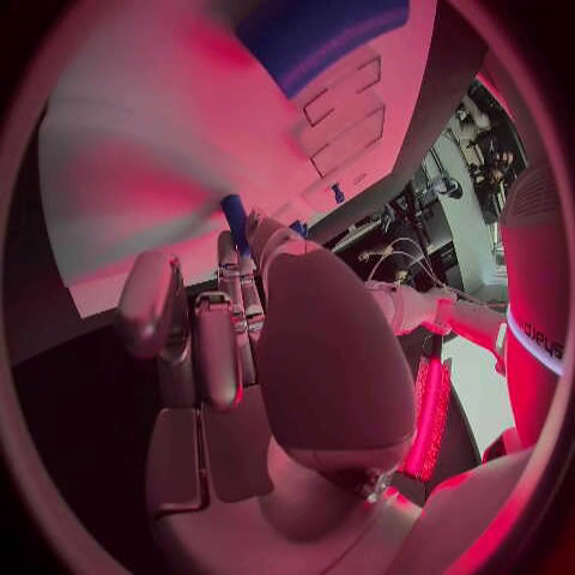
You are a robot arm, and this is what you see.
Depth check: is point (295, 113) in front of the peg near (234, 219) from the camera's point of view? Yes
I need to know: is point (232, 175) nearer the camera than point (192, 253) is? Yes
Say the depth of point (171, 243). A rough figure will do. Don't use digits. Twelve centimetres
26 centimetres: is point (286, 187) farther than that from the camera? No
